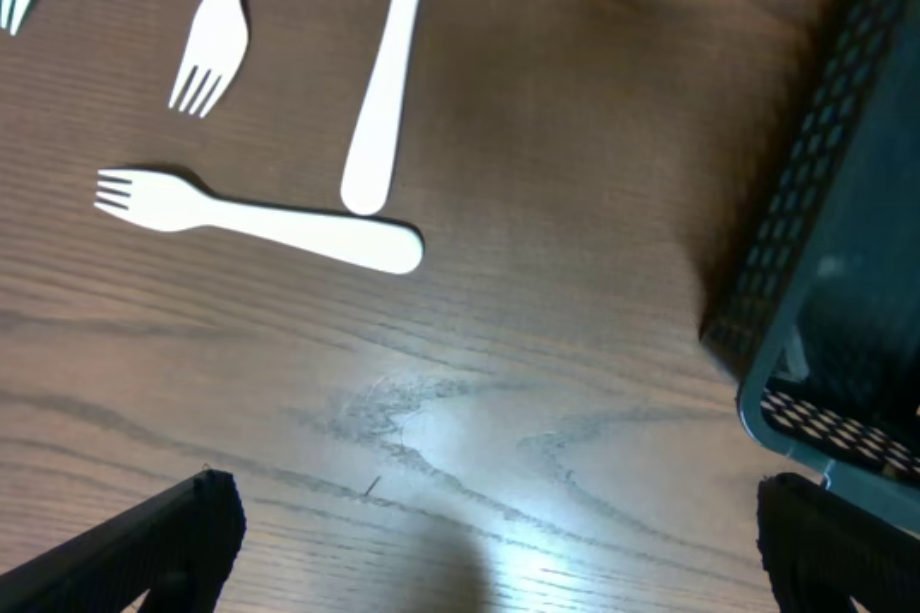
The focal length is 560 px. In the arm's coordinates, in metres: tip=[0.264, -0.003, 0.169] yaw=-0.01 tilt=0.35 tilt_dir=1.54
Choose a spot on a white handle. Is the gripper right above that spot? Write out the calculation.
White handle: pixel (372, 244)
Where the gripper would land: (486, 335)
Gap right in the picture ~ -0.055 m
Gap up in the picture ~ 0.044 m
Picture right, in the arm's axes = (cos(yaw), sin(yaw)) = (cos(-0.01), sin(-0.01)) = (1.000, -0.010)
Picture up, in the arm's axes = (-sin(yaw), cos(yaw)) = (0.010, 1.000)
Move = gap right * picture right + gap up * picture up = -0.055 * (1.000, -0.010) + 0.044 * (0.010, 1.000) = (-0.055, 0.045) m
New position = tip + move = (0.264, -0.003) + (-0.055, 0.045) = (0.209, 0.042) m
Distance to move = sqrt((-0.055)**2 + 0.045**2) = 0.071 m
Lined up (within 0.02 m)? 0.071 >= 0.02, so no
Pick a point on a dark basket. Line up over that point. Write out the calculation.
Dark basket: pixel (871, 336)
Where the gripper would land: (486, 335)
Gap right in the picture ~ 0.190 m
Gap up in the picture ~ 0.002 m
Picture right, in the arm's axes = (cos(yaw), sin(yaw)) = (cos(-0.01), sin(-0.01)) = (1.000, -0.010)
Picture up, in the arm's axes = (-sin(yaw), cos(yaw)) = (0.010, 1.000)
Move = gap right * picture right + gap up * picture up = 0.190 * (1.000, -0.010) + 0.002 * (0.010, 1.000) = (0.190, 0.000) m
New position = tip + move = (0.264, -0.003) + (0.190, 0.000) = (0.454, -0.003) m
Distance to move = sqrt(0.190**2 + 0.000**2) = 0.190 m
Lined up before moving (within 0.02 m)? 0.190 >= 0.02, so no
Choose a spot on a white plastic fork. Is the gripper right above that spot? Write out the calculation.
White plastic fork: pixel (216, 48)
Where the gripper would land: (486, 335)
Gap right in the picture ~ -0.127 m
Gap up in the picture ~ 0.135 m
Picture right, in the arm's axes = (cos(yaw), sin(yaw)) = (cos(-0.01), sin(-0.01)) = (1.000, -0.010)
Picture up, in the arm's axes = (-sin(yaw), cos(yaw)) = (0.010, 1.000)
Move = gap right * picture right + gap up * picture up = -0.127 * (1.000, -0.010) + 0.135 * (0.010, 1.000) = (-0.126, 0.136) m
New position = tip + move = (0.264, -0.003) + (-0.126, 0.136) = (0.138, 0.133) m
Distance to move = sqrt((-0.126)**2 + 0.136**2) = 0.185 m
Lined up (within 0.02 m)? 0.185 >= 0.02, so no
